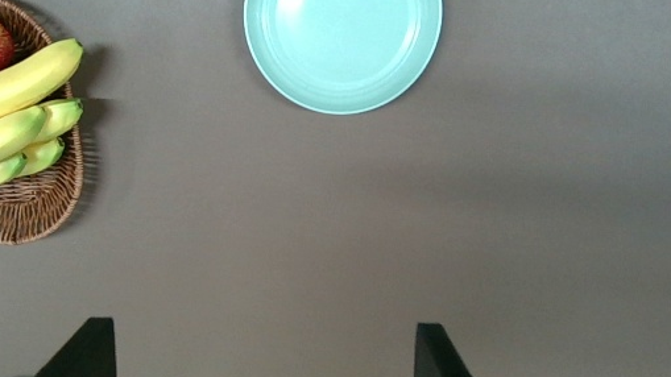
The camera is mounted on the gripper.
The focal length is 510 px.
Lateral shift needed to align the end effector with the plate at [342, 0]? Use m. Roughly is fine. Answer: Right by 0.05 m
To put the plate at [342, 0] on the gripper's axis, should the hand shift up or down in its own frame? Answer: Up
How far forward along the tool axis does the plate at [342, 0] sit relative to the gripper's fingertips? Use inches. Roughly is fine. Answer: 15 in
